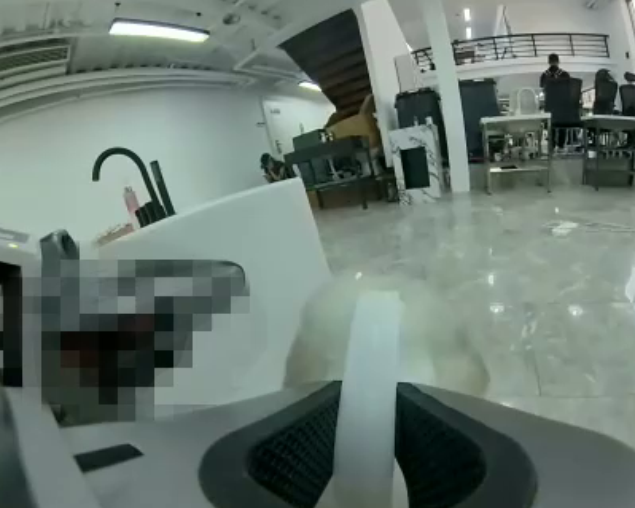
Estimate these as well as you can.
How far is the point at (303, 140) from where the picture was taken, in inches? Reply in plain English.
The distance between the lens and the point at (303, 140) is 138.5 in.
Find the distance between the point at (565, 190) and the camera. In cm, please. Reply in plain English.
Relative to the camera, the point at (565, 190) sits at a depth of 160.5 cm.
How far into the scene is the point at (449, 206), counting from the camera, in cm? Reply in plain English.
The point at (449, 206) appears at a camera distance of 199.7 cm.
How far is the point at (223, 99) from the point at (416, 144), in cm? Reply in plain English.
Measured in 3D, the distance from the point at (223, 99) to the point at (416, 144) is 374.0 cm.
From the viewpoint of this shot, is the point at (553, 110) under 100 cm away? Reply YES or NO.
NO
